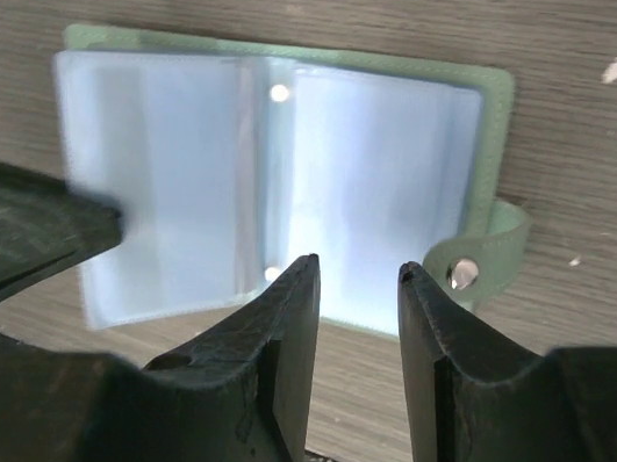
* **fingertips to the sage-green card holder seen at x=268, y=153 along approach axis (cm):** 5.1
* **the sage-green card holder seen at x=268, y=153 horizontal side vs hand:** left
